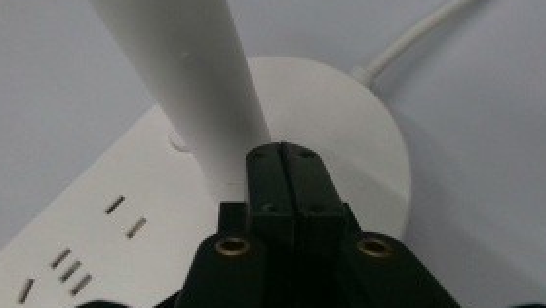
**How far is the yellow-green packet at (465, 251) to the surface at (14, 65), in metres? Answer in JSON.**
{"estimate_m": null}

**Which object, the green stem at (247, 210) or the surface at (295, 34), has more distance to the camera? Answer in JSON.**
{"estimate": null}

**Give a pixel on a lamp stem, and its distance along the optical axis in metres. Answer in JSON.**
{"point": [162, 30], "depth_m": 0.069}

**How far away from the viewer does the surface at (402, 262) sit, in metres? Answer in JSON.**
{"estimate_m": 0.067}

